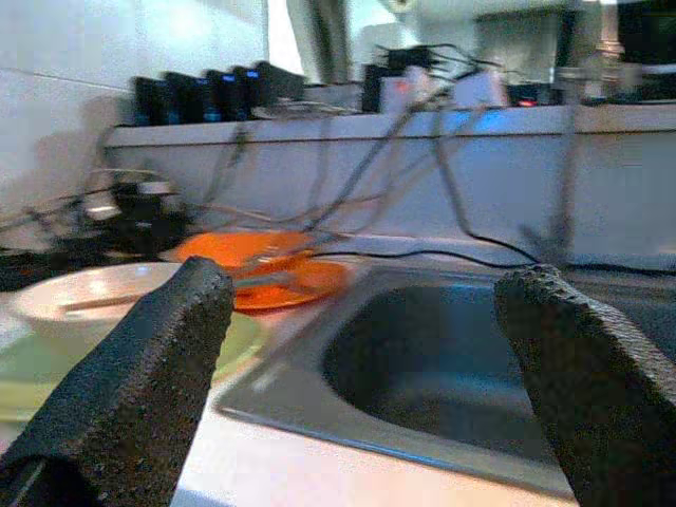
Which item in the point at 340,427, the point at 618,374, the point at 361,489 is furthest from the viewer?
the point at 340,427

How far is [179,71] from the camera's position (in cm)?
105.5

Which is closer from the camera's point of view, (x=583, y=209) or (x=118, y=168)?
(x=583, y=209)

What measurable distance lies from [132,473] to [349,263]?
607mm

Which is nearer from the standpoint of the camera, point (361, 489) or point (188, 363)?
point (188, 363)

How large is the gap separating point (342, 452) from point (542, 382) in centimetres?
20.5

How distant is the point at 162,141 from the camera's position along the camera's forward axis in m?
0.844

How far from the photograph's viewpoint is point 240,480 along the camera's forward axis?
24.1cm

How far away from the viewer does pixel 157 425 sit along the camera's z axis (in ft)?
0.210

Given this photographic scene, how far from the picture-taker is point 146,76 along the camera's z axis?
0.969 m

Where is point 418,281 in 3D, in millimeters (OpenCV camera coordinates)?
(113, 47, 599)

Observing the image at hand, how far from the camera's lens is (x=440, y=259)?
0.664 meters

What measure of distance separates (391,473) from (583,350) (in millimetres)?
200

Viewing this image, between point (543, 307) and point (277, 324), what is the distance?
0.394 m

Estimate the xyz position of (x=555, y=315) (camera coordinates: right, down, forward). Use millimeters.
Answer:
(42, 13, 82)

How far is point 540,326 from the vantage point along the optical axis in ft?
0.281

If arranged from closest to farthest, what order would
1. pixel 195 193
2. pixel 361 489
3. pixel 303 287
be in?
pixel 361 489, pixel 303 287, pixel 195 193

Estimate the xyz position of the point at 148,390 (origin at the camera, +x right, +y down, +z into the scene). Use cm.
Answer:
(-2.7, 2.0, 6.1)

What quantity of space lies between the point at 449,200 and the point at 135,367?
2.042 ft

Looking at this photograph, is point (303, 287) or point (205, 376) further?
point (303, 287)

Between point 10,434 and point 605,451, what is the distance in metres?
0.345

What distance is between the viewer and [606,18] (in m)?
0.375

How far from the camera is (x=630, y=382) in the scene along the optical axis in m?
0.064
